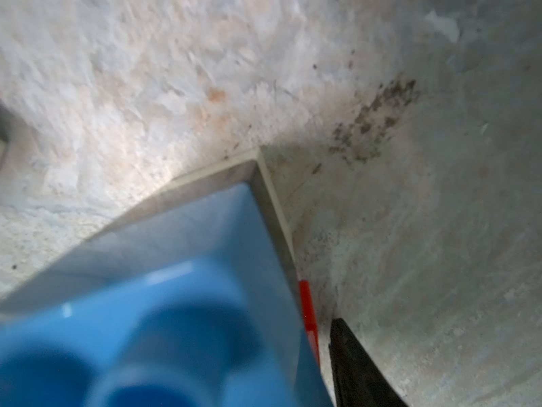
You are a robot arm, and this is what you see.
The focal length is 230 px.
**Estimate the true distance between the spot at pixel x=533, y=94 and the spot at pixel x=18, y=116. Report lengths in m. Answer in JSON.**
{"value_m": 0.155}

**What depth does the camera see the spot at pixel x=119, y=17 at in m? Answer in JSON.**
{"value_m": 0.061}

**Need depth of the spot at pixel x=18, y=116 from the camera. Report lengths in m. Answer in JSON.**
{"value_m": 0.069}

**how far away is the spot at pixel x=533, y=94 from the camera in this shot
Report lengths in m. Answer in JSON.**
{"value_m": 0.067}

**please estimate depth for the spot at pixel x=441, y=38
Report lengths in m. Answer in JSON.**
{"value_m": 0.063}

**In this image, is the spot at pixel x=93, y=67 over 0.095 metres away from the camera? Answer in JSON.**
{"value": false}

